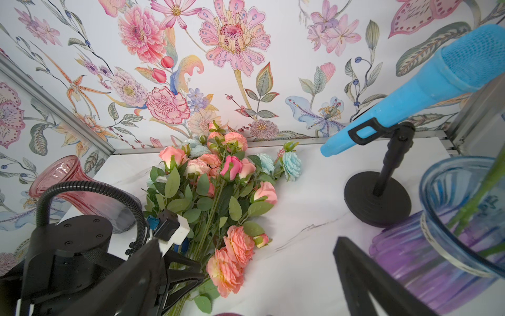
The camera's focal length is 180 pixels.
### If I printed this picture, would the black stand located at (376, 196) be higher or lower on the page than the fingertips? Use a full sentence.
In the picture, the black stand located at (376, 196) appears higher than the fingertips.

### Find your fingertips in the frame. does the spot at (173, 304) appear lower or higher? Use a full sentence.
In the frame, the spot at (173, 304) appears lower than the fingertips.

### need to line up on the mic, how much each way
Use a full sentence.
To line the gripper up with the mic, it should move 18.8cm to the right and 8.1cm up.

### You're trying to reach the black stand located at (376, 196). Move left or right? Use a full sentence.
In this image, the black stand located at (376, 196) sits on the gripper's right.

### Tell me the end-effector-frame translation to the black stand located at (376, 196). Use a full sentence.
In the gripper's own frame, the offset from the fingertips to the black stand located at (376, 196) is 25.9cm to the right, 14.7cm down and 22.0cm forward.

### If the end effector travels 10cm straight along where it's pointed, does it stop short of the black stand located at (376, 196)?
yes

